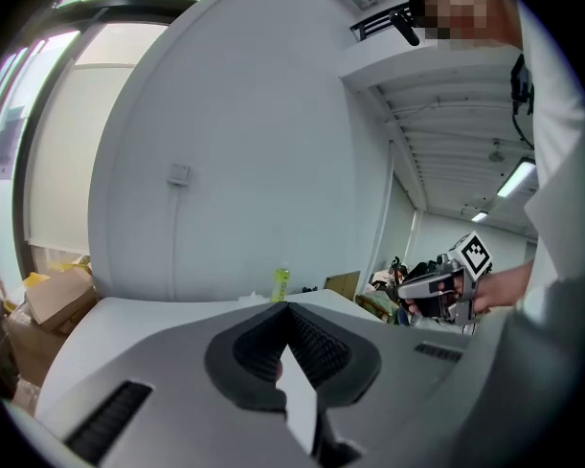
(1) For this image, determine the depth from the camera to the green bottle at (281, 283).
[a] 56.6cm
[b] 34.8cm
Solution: a
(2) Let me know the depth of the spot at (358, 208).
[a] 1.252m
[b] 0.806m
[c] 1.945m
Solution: a
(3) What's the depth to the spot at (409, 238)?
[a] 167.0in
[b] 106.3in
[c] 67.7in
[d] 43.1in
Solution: a
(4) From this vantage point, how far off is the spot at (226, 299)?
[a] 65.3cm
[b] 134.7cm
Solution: a
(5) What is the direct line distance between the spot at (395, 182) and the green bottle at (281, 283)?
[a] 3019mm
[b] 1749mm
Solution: a
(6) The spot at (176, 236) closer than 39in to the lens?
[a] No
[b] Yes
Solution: b
